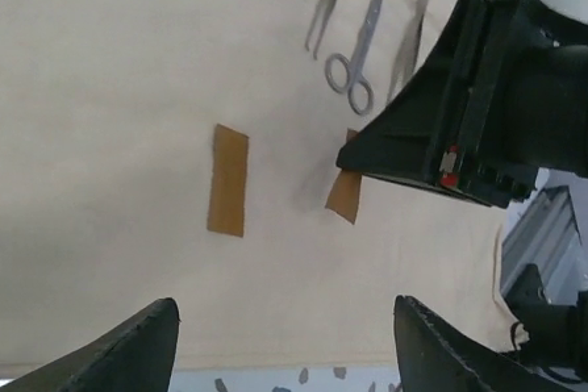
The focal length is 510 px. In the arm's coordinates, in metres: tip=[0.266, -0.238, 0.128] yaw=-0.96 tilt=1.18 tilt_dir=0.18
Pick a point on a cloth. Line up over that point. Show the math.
Cloth: pixel (74, 42)
Going straight down, the gripper lands at: (107, 301)
Offset right in the picture ≈ -0.024 m
Offset up in the picture ≈ 0.113 m
Picture right, in the arm's axes = (cos(yaw), sin(yaw)) = (cos(-0.96), sin(-0.96)) = (0.574, -0.819)
Picture up, in the arm's axes = (-sin(yaw), cos(yaw)) = (0.819, 0.574)
Move = offset right · picture right + offset up · picture up = -0.024 · (0.574, -0.819) + 0.113 · (0.819, 0.574) = (0.079, 0.085) m
Target = tip + move = (0.266, -0.238) + (0.079, 0.085) = (0.345, -0.153) m
Distance to move = √(0.079² + 0.085²) = 0.116 m
Already lined up (within 0.02 m)? 0.116 ≥ 0.02, so no
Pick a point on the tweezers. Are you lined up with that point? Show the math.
Tweezers: pixel (409, 46)
Going straight down, the gripper lands at: (107, 301)
Offset right in the picture ≈ 0.254 m
Offset up in the picture ≈ 0.218 m
Picture right, in the arm's axes = (cos(yaw), sin(yaw)) = (cos(-0.96), sin(-0.96)) = (0.574, -0.819)
Picture up, in the arm's axes = (-sin(yaw), cos(yaw)) = (0.819, 0.574)
Move = offset right · picture right + offset up · picture up = 0.254 · (0.574, -0.819) + 0.218 · (0.819, 0.574) = (0.324, -0.083) m
Target = tip + move = (0.266, -0.238) + (0.324, -0.083) = (0.590, -0.321) m
Distance to move = √(0.324² + (-0.083)²) = 0.334 m
Lined up (within 0.02 m)? 0.334 ≥ 0.02, so no
